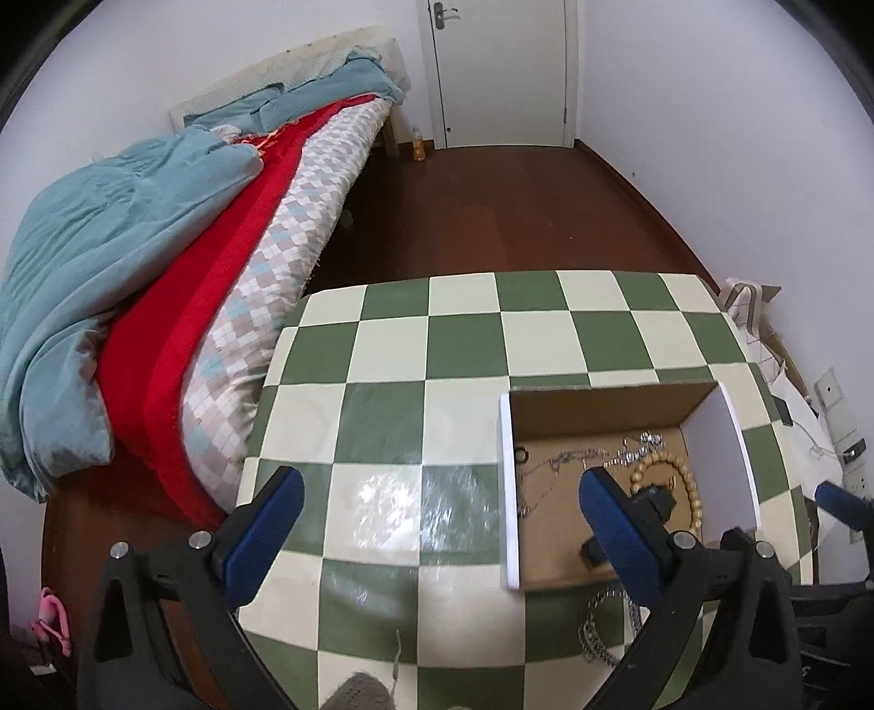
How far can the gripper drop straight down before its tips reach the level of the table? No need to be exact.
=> About 0.13 metres
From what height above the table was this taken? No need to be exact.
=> About 0.25 metres
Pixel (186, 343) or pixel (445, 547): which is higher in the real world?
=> Pixel (186, 343)
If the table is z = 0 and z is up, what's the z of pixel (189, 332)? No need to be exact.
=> About 0.05 metres
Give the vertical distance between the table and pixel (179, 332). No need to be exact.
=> About 0.05 metres
